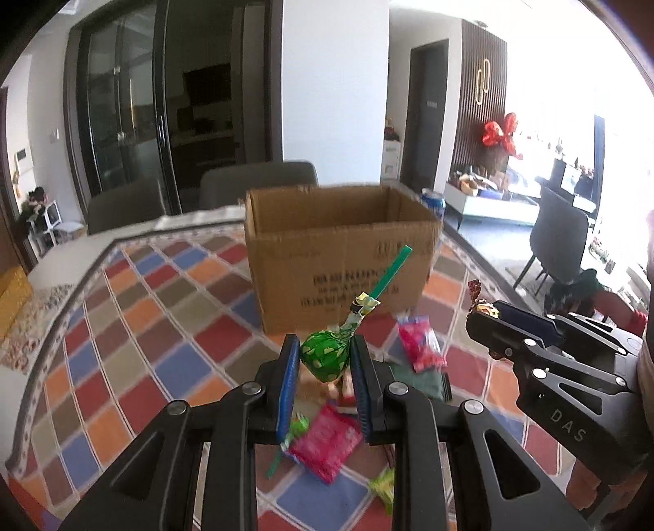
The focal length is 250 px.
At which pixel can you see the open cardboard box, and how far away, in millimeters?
(343, 249), 263 millimeters

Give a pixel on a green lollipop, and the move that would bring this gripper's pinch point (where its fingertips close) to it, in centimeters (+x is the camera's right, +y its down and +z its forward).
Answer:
[325,358], offset (0.1, 0.2, -1.9)

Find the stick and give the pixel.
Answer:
(393, 270)

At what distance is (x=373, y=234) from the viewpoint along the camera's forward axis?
25.9cm

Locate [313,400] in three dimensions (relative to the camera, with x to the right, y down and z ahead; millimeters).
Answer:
(-11, 137, 257)

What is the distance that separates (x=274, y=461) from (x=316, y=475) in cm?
4.4

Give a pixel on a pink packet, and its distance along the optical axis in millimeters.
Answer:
(327, 443), 205 millimeters

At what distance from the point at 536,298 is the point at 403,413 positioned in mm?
2119

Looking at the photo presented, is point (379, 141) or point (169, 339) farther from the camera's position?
point (379, 141)

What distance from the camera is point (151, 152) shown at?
1.193 m

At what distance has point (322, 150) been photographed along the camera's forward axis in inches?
51.73

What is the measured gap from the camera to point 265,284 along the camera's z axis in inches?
10.52

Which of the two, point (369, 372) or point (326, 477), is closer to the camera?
point (369, 372)

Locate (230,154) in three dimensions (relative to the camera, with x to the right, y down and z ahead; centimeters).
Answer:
(-121.3, -159.9, 282.2)

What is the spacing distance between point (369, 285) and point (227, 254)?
319 mm

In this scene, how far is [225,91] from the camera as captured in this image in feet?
7.942

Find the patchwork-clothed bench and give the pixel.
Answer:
(135, 327)

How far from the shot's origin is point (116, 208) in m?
0.666

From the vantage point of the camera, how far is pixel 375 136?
130.1 centimetres

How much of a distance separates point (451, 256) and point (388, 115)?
151.16 inches

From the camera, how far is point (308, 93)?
1088 millimetres

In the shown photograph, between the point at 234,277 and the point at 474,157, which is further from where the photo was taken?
the point at 474,157
